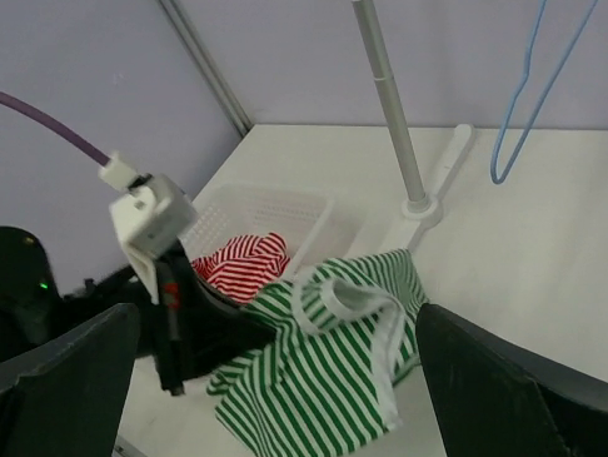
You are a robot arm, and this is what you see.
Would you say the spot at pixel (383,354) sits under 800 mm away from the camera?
Yes.
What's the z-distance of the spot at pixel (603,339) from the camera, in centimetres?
Maybe 53.6 cm.
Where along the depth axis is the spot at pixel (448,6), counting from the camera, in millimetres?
It's about 704 mm away.
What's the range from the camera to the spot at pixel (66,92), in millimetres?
Around 849 mm.
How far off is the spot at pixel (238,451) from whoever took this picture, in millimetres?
613 mm, roughly.
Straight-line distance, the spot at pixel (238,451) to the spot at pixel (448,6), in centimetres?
roughly 66.8 cm
